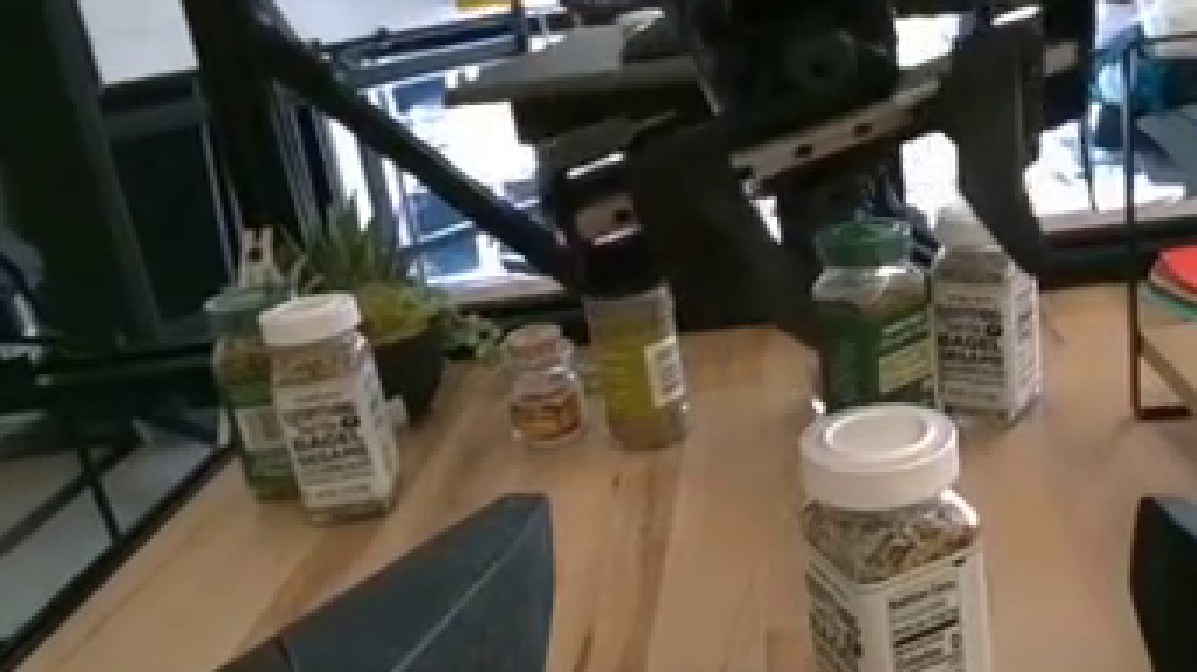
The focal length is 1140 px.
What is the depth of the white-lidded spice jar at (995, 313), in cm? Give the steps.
Physical size ≈ 5.2 cm
Endpoints: (932, 313), (1037, 313)
Apparent size = 1037 − 932 = 105 px
Depth = focal length × physical size / apparent size = 1140 × 5.2 / 105 = 56.5 cm
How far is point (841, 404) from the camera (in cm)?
55.8
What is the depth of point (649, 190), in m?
0.333
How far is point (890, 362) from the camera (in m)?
0.540
